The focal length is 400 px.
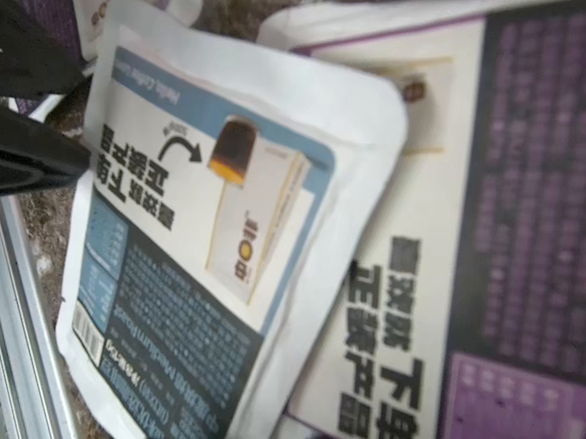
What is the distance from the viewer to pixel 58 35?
5.21 inches

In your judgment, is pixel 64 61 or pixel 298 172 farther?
pixel 64 61

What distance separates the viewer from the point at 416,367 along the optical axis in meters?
0.087

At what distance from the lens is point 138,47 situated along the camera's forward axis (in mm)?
114

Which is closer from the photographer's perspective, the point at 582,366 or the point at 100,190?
the point at 582,366

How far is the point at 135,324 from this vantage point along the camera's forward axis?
0.121 metres

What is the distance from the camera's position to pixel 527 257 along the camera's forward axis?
0.079 meters

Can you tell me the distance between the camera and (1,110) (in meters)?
0.077

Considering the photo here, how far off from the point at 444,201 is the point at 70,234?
12.3 centimetres

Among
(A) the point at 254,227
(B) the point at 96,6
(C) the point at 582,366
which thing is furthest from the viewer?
(B) the point at 96,6

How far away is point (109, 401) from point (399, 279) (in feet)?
0.354

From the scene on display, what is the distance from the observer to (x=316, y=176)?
0.291 feet

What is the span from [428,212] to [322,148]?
0.025 meters

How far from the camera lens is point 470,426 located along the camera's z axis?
0.082 meters

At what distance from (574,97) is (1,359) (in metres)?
0.229

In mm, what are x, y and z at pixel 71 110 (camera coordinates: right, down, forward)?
(-87, -40, 147)

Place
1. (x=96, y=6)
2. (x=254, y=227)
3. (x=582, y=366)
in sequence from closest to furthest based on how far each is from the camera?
(x=582, y=366) < (x=254, y=227) < (x=96, y=6)

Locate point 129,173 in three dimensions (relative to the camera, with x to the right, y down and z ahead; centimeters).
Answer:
(-5.1, -1.3, 11.8)

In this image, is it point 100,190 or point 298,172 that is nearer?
point 298,172

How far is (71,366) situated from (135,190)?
0.077 m

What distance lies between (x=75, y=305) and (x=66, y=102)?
75mm

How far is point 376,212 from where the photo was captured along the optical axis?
0.090m

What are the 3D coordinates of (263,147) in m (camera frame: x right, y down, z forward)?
(-0.008, -0.016, 0.095)
